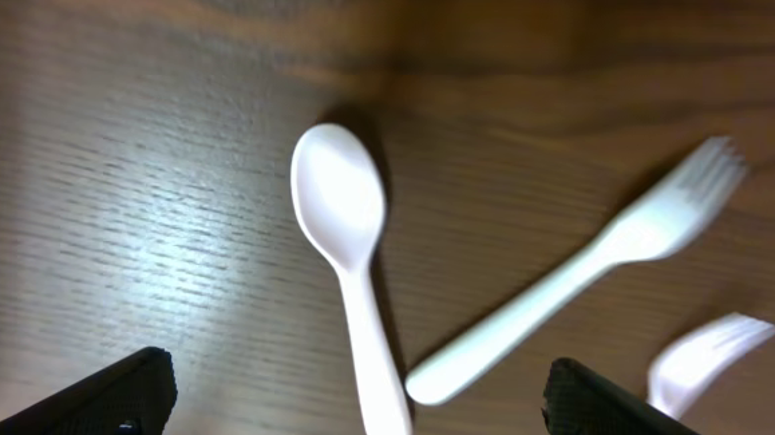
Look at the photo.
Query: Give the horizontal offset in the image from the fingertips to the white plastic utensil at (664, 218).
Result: For the white plastic utensil at (664, 218): 12 centimetres to the right.
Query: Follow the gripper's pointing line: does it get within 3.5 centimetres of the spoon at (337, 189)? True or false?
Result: true
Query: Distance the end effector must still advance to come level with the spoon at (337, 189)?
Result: 8 centimetres from the fingertips.
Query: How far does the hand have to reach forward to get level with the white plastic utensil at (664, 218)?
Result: 8 centimetres ahead.
